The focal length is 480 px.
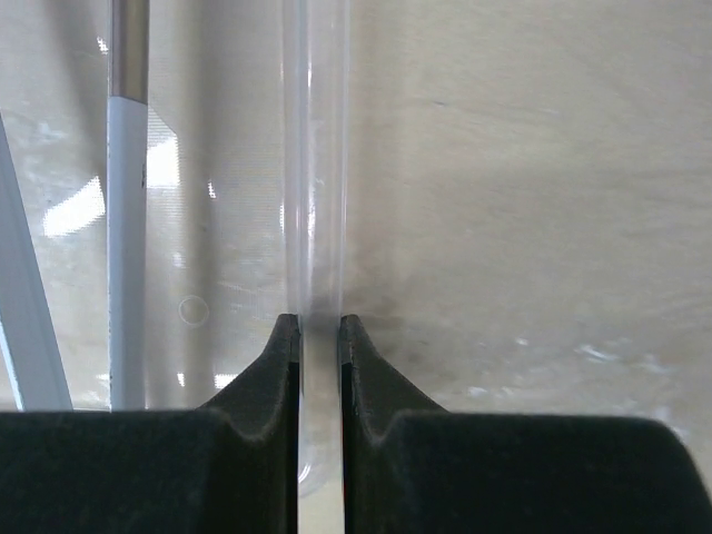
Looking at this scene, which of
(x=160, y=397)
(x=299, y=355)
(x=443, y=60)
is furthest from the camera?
(x=160, y=397)

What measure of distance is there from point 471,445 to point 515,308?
0.12 m

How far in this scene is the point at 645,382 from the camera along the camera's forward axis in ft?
0.51

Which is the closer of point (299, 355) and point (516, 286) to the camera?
point (299, 355)

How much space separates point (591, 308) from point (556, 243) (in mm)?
24

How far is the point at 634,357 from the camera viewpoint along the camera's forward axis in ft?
0.50

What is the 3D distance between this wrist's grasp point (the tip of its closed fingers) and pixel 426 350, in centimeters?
3.4

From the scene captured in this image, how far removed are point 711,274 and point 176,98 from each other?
167 millimetres

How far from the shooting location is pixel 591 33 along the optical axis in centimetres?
13.3

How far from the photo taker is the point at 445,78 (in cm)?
13.7

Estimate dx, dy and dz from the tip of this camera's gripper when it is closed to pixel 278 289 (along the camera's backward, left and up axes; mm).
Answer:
(-3, 14, 11)

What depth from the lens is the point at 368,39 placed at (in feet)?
0.44

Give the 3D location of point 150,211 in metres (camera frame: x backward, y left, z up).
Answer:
(-0.147, 0.065, 0.017)

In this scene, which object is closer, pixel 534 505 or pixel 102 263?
pixel 534 505

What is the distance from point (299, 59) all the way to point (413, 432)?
12.6cm

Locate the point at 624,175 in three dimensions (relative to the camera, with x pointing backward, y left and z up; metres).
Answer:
(-0.141, -0.077, 0.026)

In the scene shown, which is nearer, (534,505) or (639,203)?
(534,505)

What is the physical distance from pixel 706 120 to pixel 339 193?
4.08 inches

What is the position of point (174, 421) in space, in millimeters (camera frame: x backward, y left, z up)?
(-33, 13, -11)

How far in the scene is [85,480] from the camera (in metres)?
0.03

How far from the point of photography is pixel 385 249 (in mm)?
148

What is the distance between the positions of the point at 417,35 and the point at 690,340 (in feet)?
0.40

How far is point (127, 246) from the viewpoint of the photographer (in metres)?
0.14

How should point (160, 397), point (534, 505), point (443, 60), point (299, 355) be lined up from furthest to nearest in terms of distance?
point (160, 397) → point (443, 60) → point (299, 355) → point (534, 505)

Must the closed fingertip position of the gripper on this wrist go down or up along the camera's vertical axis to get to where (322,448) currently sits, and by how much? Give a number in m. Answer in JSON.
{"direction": "down", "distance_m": 0.045}

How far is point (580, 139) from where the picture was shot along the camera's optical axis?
5.49 inches

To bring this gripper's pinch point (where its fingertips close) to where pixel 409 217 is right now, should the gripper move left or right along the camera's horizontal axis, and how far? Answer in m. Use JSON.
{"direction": "right", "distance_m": 0.026}
